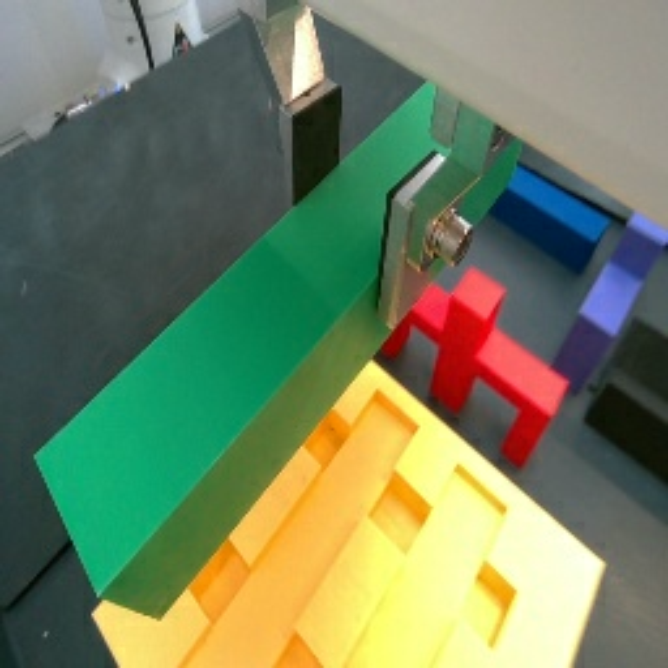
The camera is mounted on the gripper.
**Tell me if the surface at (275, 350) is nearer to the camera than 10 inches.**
Yes

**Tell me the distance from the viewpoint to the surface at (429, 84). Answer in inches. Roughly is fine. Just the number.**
7

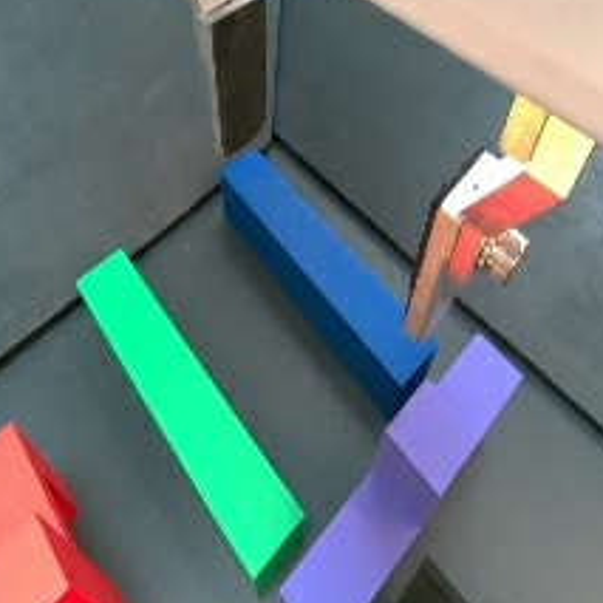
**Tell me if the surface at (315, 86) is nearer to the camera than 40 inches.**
Yes

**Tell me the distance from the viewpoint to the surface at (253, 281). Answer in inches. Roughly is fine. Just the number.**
14

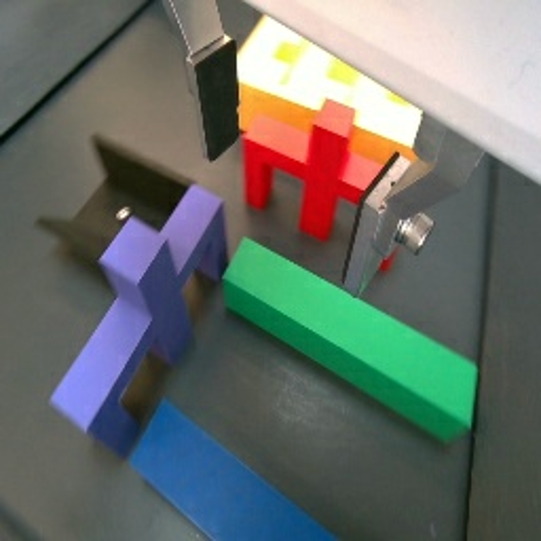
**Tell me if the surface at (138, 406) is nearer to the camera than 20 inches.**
Yes

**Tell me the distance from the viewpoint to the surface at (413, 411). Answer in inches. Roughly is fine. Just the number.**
10

